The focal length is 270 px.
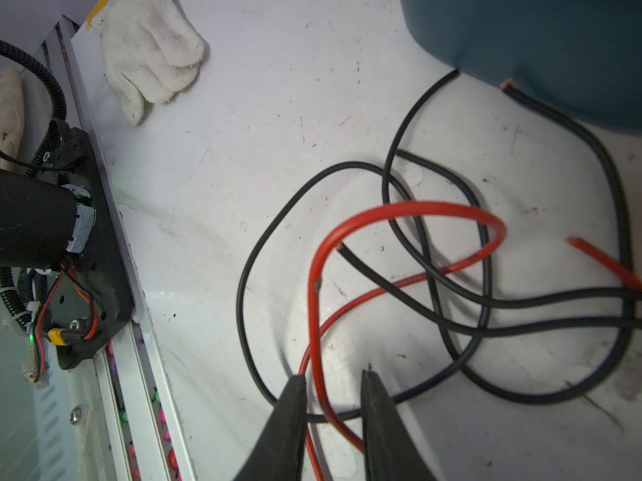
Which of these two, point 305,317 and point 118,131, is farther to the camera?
point 118,131

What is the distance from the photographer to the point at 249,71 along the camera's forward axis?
7.36 inches

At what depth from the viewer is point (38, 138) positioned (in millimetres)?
309

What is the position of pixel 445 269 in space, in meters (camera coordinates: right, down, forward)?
(0.052, 0.011, 0.111)

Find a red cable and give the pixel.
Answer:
(409, 209)

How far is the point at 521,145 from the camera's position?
109mm

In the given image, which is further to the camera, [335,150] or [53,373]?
[53,373]

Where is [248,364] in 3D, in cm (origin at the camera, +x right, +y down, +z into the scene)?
(-3.6, 5.9, 14.1)

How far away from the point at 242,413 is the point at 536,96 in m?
0.188

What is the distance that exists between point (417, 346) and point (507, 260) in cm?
4.9

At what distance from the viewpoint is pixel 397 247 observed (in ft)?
0.406

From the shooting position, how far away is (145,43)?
0.220 m

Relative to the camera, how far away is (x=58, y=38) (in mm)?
351

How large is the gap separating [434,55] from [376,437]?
14.3cm

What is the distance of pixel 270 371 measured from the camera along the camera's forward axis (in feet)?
0.458

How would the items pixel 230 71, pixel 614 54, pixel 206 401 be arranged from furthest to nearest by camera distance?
pixel 230 71
pixel 206 401
pixel 614 54

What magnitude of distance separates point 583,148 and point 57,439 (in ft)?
1.124

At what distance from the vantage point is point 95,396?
193 mm
